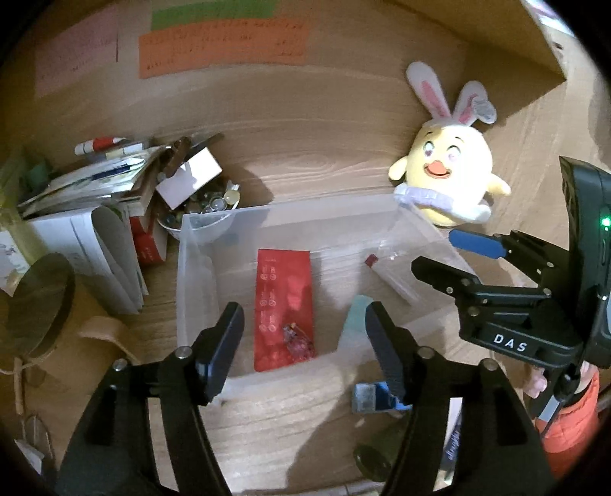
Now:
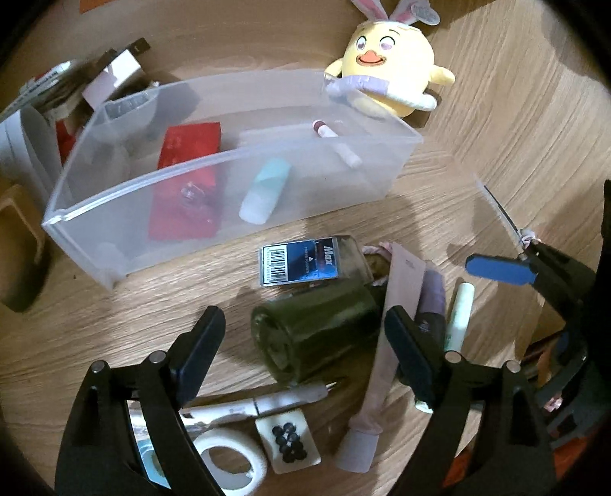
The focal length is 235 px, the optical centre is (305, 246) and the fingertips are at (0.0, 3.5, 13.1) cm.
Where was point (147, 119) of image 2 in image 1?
[228, 225]
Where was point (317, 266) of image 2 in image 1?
[396, 402]
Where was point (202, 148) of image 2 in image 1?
[296, 284]
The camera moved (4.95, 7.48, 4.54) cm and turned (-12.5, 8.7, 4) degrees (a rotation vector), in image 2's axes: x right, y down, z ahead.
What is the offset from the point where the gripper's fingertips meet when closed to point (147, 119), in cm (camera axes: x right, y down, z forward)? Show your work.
Match in image 1: (228, 225)
Lens distortion: too large to triangulate
Estimated depth ≈ 17.2 cm
Right of the camera ≈ -16.0 cm
Down from the camera ≈ -12.8 cm
From the fingertips = (right, down, depth) - fingertips = (-16.0, -12.8, 17.2) - (0.0, 3.5, 13.1) = (-16.0, -16.3, 4.1) cm
Between the fingers? no
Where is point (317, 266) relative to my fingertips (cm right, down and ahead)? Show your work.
Match in image 1: (396, 402)
Lens distortion: too large to triangulate
Estimated depth ≈ 14.2 cm
Right of the camera = (x - centre x) · depth / focal length = (317 - 305) · 14.2 / 235 = 0.7 cm
Down from the camera = (y - centre y) · depth / focal length = (266 - 246) · 14.2 / 235 = 1.2 cm
From the fingertips = (right, down, depth) - fingertips = (0.7, 1.2, 14.2) - (0.0, 3.5, 13.1) = (0.7, -2.3, 1.1) cm
Between the fingers? no
